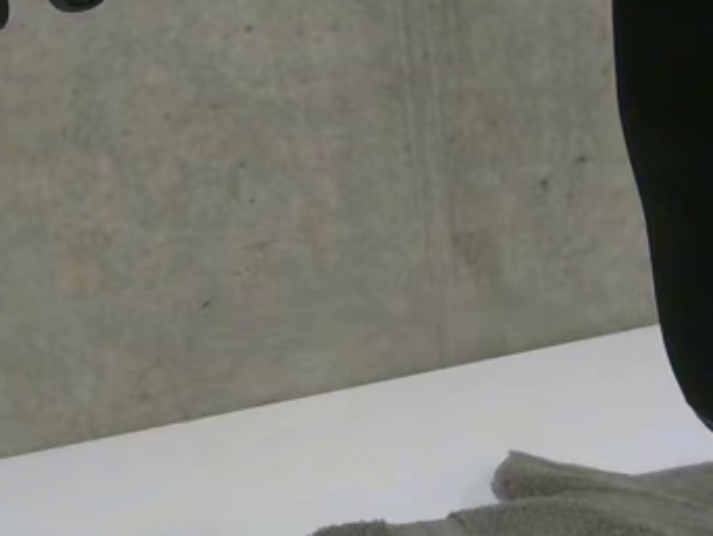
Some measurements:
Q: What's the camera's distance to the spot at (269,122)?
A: Around 26 inches
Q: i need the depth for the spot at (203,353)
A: Around 28 inches
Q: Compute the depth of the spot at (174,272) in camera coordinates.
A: Around 27 inches
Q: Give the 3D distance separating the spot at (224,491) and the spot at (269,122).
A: Around 11 inches
